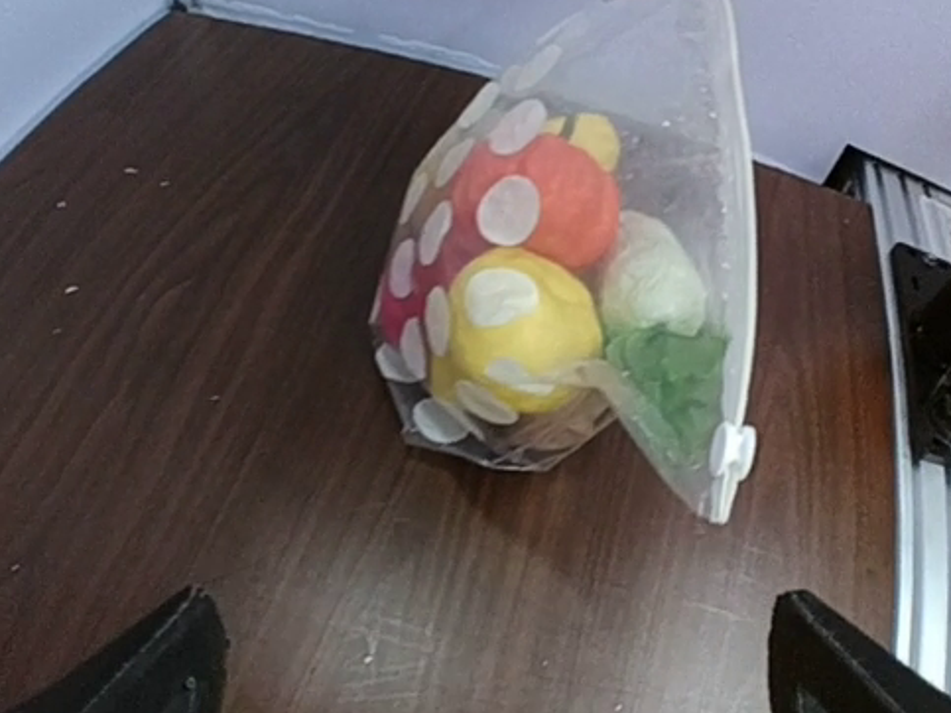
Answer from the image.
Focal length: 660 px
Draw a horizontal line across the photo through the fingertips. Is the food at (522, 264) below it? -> No.
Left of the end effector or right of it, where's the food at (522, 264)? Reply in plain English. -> To center on the food at (522, 264), the arm must translate right.
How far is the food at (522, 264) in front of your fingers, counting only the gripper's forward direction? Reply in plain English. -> Projected onto the approach axis, the distance from the fingertips to the food at (522, 264) comes to 0.177 m.
